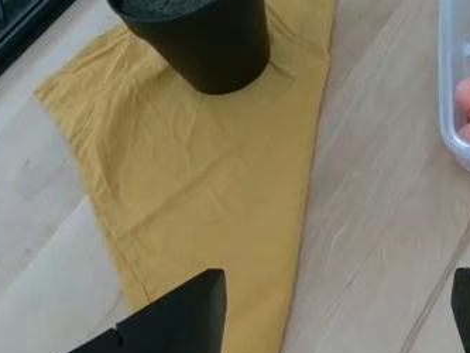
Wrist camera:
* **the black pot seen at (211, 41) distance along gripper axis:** 0.258m
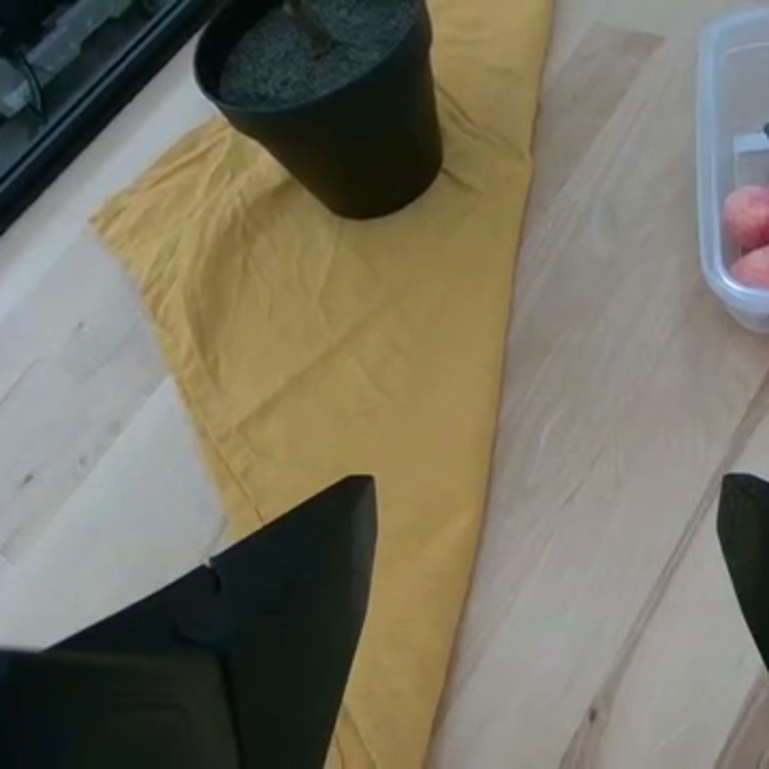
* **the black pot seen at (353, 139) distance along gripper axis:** 0.258m
